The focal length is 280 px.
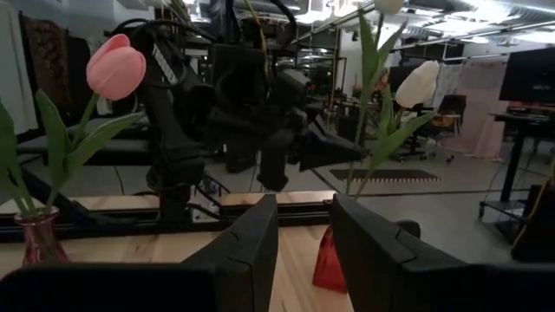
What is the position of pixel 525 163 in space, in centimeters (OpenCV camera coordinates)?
(327.2, 8.4, 371.1)

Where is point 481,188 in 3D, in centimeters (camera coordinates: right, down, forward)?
(242.9, 38.0, 336.5)

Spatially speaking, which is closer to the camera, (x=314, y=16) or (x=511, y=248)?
(x=511, y=248)

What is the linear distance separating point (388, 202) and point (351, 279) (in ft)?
9.810

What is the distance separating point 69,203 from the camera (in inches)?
18.35

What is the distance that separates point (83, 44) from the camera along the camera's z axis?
426.2 cm

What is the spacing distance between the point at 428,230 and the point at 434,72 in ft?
7.989

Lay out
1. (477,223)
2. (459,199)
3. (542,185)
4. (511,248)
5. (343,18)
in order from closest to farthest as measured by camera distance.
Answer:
(542,185), (511,248), (477,223), (459,199), (343,18)

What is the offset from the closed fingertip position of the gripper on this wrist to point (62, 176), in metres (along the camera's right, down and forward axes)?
(-0.205, -0.001, 0.139)

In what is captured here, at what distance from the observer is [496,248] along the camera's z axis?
210.4 cm

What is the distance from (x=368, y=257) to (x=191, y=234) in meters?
0.501

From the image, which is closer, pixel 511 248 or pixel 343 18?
pixel 511 248

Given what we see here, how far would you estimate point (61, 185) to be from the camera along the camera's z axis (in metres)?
0.255

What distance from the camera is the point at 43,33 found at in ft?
11.590

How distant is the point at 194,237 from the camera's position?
0.511 m

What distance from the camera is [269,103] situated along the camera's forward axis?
0.357 metres

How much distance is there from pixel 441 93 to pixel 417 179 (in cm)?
211.4

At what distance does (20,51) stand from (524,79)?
16.413 feet

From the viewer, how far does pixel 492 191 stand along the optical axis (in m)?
3.296

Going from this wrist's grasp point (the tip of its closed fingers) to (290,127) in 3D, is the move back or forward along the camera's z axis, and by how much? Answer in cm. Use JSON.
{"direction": "forward", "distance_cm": 23.9}

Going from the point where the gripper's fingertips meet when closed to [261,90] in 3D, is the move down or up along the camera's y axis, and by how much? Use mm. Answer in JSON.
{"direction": "up", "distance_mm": 103}

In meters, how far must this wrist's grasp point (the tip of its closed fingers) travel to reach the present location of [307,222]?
0.492

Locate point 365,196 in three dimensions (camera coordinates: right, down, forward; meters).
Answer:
(0.892, 0.413, 2.956)

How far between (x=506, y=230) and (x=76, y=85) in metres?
5.447

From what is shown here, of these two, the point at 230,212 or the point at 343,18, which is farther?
the point at 343,18

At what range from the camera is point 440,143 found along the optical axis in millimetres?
4663

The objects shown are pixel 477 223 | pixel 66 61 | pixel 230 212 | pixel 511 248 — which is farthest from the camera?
pixel 66 61
